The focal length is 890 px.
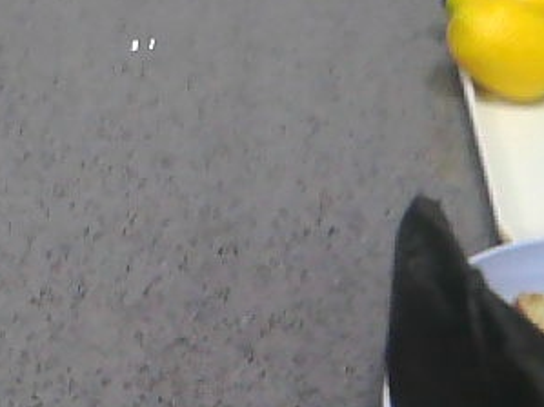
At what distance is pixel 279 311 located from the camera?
0.397 metres

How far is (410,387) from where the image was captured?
0.113 metres

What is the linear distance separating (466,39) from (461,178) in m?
0.087

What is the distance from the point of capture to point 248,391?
362 mm

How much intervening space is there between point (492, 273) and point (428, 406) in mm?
291

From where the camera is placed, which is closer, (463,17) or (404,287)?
(404,287)

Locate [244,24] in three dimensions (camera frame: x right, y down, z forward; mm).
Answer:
(-18, -121, 600)

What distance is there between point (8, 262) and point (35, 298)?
0.027 metres

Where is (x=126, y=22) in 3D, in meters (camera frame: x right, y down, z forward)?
(-0.098, -0.121, 0.589)

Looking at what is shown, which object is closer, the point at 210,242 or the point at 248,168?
the point at 210,242

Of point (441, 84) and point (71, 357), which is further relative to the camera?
point (441, 84)

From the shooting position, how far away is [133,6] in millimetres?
609

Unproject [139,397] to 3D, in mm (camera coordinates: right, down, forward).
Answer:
(-52, 75, 355)

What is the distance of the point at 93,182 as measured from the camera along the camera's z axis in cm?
45.3

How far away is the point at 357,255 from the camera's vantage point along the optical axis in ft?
1.408

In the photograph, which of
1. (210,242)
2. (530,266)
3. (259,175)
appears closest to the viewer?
(530,266)

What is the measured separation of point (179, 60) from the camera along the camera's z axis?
55.6 centimetres

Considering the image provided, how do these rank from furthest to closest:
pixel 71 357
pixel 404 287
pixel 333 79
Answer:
1. pixel 333 79
2. pixel 71 357
3. pixel 404 287

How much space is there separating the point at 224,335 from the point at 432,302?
0.927 feet

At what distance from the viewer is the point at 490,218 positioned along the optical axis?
459 millimetres

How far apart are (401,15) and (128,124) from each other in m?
0.235

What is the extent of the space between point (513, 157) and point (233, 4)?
229mm

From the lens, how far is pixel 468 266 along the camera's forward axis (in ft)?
0.342
